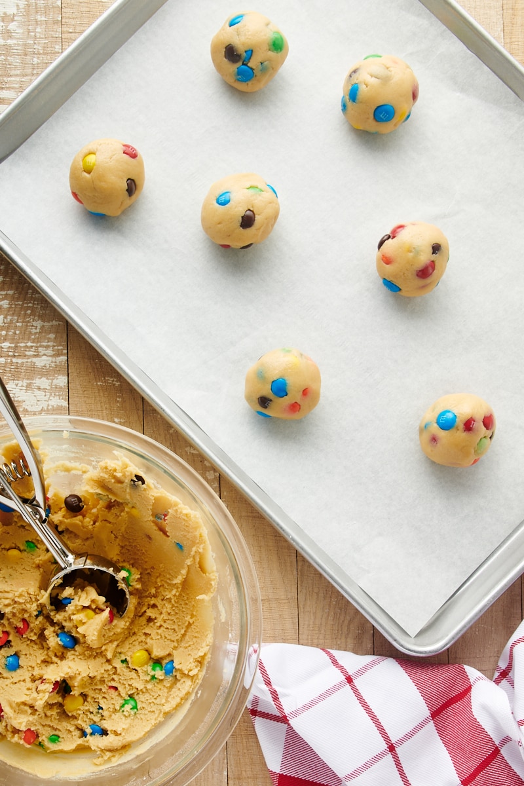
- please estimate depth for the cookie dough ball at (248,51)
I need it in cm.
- 57.8 cm
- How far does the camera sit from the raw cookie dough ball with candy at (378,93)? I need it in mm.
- 578 mm
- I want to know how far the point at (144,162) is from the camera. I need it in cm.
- 59.2 cm
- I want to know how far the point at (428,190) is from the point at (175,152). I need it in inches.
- 5.4 in
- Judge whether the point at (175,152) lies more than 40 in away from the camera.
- No
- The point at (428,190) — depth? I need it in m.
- 0.599 m
